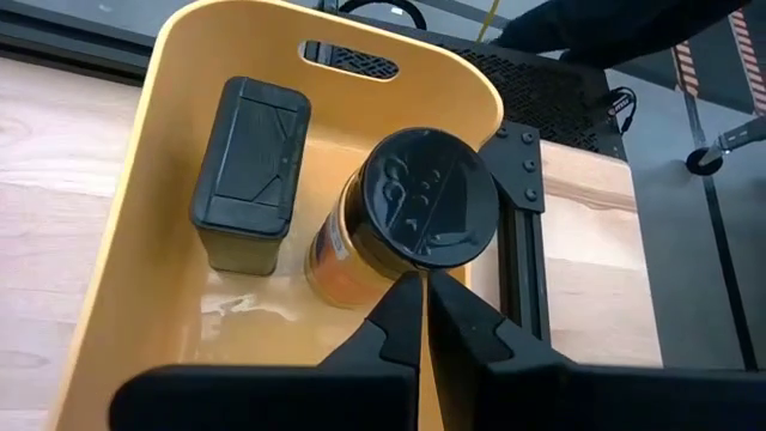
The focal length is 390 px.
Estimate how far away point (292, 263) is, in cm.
19.9
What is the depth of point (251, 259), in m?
0.153
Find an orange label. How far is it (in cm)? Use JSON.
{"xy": [341, 260], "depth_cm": 13.6}
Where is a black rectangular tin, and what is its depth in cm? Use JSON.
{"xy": [249, 168], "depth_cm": 12.6}
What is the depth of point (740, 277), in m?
1.545
